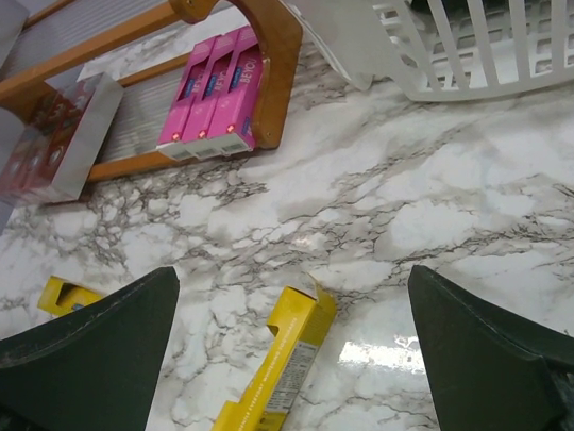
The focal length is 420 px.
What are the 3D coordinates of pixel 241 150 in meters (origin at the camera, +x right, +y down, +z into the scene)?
(-0.046, -0.066, 0.432)

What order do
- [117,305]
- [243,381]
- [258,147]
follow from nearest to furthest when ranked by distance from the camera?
[117,305]
[243,381]
[258,147]

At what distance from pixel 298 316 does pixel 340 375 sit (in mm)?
55

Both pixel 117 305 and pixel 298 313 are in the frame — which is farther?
pixel 298 313

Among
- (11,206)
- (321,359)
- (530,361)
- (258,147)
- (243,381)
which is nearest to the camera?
(530,361)

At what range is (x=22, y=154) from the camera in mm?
649

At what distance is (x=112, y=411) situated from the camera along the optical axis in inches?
3.98

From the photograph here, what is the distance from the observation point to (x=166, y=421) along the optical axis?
0.375 m

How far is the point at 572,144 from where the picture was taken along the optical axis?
0.945ft

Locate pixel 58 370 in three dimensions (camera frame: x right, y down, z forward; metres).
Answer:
(-0.043, 0.030, 0.080)

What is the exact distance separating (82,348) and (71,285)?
0.466 metres

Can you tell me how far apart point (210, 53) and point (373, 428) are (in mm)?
430

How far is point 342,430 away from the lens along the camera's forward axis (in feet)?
0.951

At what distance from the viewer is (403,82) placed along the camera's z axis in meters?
0.343

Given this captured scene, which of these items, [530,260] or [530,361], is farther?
[530,260]

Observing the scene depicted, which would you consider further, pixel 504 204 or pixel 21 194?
pixel 21 194

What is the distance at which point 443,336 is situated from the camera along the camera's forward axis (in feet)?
0.355

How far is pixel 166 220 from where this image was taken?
49.8 centimetres

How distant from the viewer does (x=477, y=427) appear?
87 mm

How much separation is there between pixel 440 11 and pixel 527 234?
0.159 m

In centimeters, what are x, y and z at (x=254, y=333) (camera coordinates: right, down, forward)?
(-2.8, 10.3, 36.5)

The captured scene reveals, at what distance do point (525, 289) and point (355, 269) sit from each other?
125mm

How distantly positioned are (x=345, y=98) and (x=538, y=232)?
230mm
